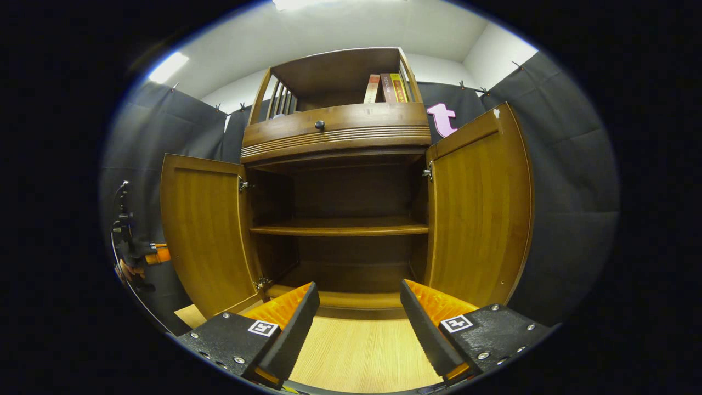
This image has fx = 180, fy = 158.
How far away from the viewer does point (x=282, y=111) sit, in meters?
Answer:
0.73 meters, roughly.
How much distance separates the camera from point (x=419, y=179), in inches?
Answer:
Maybe 22 inches.
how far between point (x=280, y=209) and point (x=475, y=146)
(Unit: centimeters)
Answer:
Best guess: 72 centimeters.
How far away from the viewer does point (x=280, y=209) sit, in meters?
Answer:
Maybe 0.71 meters.
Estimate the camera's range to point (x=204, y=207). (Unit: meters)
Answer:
Somewhere near 0.32 meters.
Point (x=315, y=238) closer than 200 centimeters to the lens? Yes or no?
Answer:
yes
